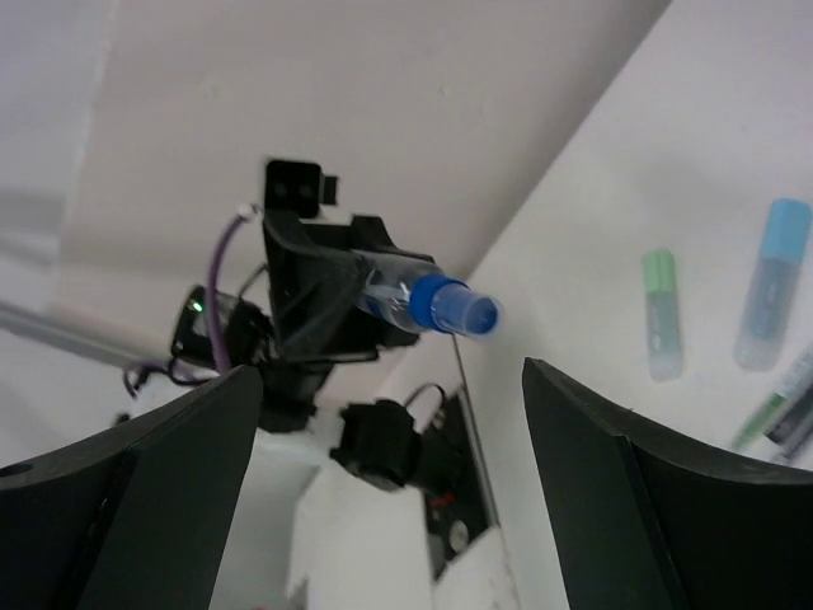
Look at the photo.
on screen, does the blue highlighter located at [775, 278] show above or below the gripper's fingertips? In the photo, the blue highlighter located at [775, 278] is above the gripper's fingertips.
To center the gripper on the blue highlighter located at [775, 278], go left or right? Going by the photo, right.
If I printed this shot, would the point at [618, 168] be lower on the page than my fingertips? No.
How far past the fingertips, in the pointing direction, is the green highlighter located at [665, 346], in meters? Around 0.147 meters forward.
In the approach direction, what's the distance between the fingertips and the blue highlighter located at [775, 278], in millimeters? Roughly 143 millimeters.
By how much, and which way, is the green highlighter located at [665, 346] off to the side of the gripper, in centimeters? Estimate: 20.7 centimeters right.
